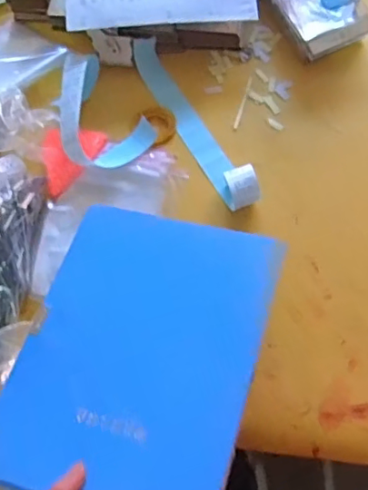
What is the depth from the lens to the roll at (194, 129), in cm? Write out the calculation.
Opposite edges: (133, 41), (252, 204)
Actual size parallel to the image plane ≈ 31.0 cm
Size in pixels = sqrt((252 - 133)^2 + (204 - 41)^2) = 202 px
Focal length ≈ 550 px
Distance = focal length * actual size / size in pixels = 550 * 31.0 / 202 = 84.4 cm
